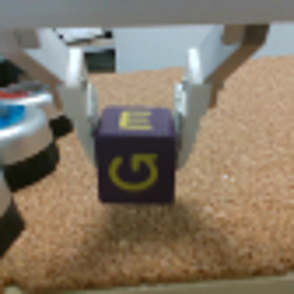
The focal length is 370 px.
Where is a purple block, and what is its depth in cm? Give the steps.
Position in the image: (134, 145)
Endpoints: (99, 154), (173, 154)
Size in pixels = 173 - 99 = 74 px
True size: about 3.5 cm
Depth = focal length * true size / size in pixels = 370 * 3.5 / 74 = 17.5 cm
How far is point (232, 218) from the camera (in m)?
0.183
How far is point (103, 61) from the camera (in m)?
1.580
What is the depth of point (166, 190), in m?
0.184
